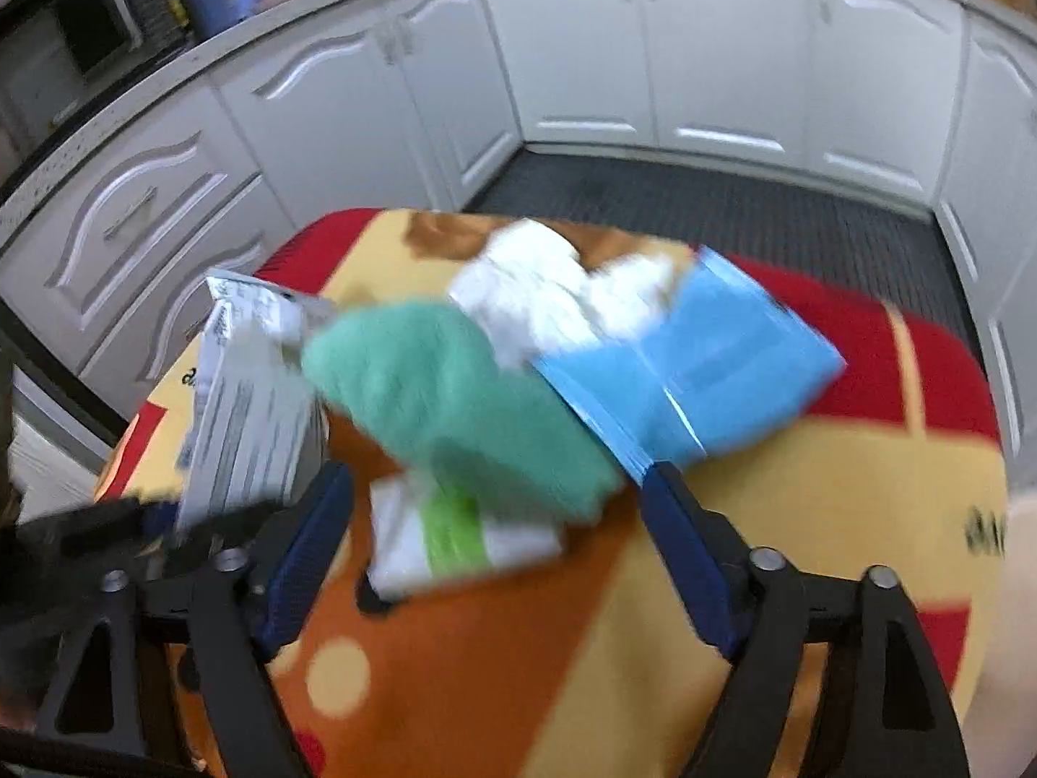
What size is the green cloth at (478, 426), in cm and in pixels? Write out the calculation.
Physical size ≈ 12.1 cm
Endpoints: (343, 314), (593, 521)
Size in the image = √((593 − 343)² + (521 − 314)²) = 325 px
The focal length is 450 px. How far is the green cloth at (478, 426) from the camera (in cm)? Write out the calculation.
Distance = focal length × physical size / size in the image = 450 × 12.1 / 325 = 16.8 cm
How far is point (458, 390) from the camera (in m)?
0.153
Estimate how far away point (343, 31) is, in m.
0.695
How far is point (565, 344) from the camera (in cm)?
20.0
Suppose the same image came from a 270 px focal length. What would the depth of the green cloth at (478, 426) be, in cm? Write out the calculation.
Distance = focal length × physical size / size in the image = 270 × 12.1 / 325 = 10.1 cm
